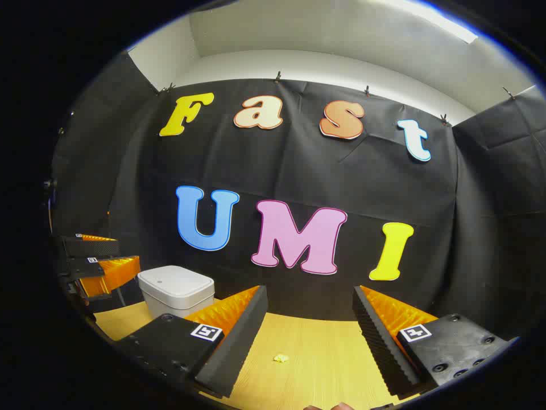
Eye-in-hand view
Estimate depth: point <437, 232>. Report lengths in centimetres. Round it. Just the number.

66

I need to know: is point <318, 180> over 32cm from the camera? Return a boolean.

true

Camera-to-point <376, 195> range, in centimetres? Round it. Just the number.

72

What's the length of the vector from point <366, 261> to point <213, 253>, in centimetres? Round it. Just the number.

72

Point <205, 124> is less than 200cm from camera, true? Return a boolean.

true

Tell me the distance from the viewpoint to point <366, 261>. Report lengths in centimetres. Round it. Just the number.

72

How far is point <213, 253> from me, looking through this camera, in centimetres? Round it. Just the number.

81

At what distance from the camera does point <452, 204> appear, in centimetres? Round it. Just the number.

65

